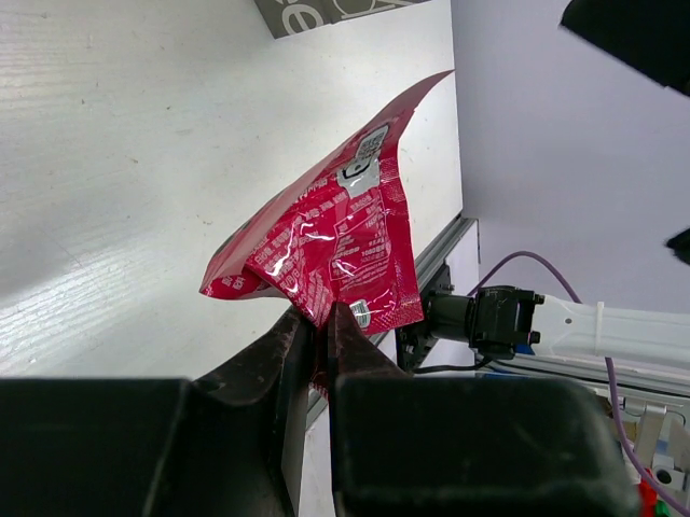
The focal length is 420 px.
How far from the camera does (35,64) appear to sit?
6.88 inches

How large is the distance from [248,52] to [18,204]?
0.173m

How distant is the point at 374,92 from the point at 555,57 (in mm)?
381

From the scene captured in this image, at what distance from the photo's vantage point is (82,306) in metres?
0.197

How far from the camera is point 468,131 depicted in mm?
736

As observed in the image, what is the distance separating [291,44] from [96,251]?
0.212 metres

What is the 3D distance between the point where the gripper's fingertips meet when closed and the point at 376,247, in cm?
3.0

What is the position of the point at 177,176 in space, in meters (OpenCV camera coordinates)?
(-0.090, -0.049, 0.238)

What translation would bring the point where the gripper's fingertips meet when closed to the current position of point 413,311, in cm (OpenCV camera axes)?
(3.6, 0.3, 1.9)

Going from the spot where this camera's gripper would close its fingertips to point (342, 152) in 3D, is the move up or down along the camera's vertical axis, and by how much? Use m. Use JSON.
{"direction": "up", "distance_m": 0.055}

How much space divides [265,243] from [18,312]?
0.130 m

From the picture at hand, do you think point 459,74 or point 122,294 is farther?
point 459,74

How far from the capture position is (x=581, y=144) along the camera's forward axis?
0.667m

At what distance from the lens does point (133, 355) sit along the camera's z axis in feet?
0.726

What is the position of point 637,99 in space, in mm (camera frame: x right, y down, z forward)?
(438, -238, 610)

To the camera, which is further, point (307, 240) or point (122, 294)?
point (122, 294)

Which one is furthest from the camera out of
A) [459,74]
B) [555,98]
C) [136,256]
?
[459,74]

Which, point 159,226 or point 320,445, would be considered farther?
point 320,445

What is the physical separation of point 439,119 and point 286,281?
1.826 ft

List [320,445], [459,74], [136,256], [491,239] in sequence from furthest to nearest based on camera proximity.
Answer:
[491,239]
[459,74]
[320,445]
[136,256]

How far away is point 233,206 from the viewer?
0.276 metres

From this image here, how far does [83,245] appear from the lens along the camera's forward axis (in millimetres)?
196

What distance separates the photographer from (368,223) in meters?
0.147

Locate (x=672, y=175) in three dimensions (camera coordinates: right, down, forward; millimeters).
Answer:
(502, -131, 626)

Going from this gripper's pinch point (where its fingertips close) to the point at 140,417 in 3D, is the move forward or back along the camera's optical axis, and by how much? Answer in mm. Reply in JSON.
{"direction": "back", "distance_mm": 110}

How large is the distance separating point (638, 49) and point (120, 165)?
0.723 feet

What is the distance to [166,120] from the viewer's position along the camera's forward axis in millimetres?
230
